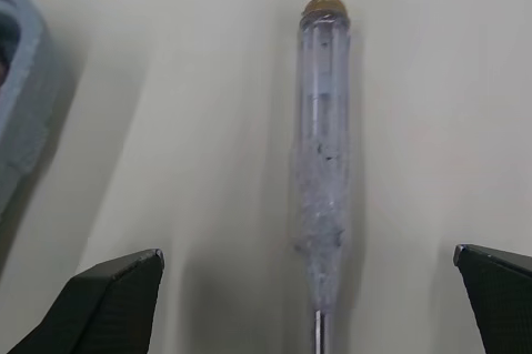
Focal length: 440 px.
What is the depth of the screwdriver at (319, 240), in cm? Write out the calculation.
Real span ~ 1.2 cm
Edges: (297, 240), (344, 240)
Span in pixels = 344 - 297 = 47 px
Distance from the camera = focal length * real span / span in pixels = 440 * 1.2 / 47 = 11.2 cm
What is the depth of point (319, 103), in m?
0.12
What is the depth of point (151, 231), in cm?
11.3
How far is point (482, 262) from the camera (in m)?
0.09
